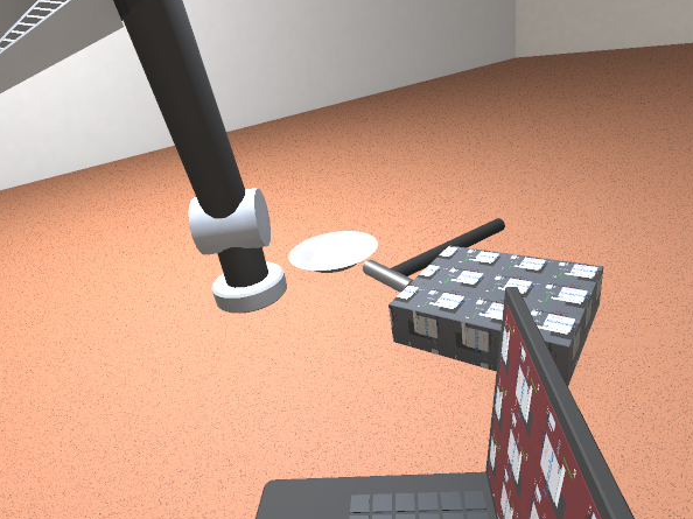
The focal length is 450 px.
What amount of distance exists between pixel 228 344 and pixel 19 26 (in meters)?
0.464

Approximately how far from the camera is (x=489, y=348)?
50.8 cm

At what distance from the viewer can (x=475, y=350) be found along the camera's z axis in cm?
52.1

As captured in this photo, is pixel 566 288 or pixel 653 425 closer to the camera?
pixel 653 425

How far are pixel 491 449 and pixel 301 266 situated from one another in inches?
19.93

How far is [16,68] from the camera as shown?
262mm

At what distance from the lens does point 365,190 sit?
3.965 feet

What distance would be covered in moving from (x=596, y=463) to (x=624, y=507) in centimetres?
1.9

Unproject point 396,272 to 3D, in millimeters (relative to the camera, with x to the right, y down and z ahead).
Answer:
(78, 20, 715)

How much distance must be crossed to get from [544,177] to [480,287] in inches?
25.17

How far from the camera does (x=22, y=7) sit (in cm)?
30.2

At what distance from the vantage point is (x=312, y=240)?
0.901 metres

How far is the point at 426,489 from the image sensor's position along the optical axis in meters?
0.385

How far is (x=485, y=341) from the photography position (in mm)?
507

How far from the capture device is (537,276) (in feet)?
1.887

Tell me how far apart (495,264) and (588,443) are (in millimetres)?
449

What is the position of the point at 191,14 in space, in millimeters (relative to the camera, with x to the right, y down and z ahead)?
(-787, -1247, 2328)

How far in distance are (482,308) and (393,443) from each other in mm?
188

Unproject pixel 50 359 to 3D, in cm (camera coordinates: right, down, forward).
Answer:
(-44.7, 15.2, 68.9)
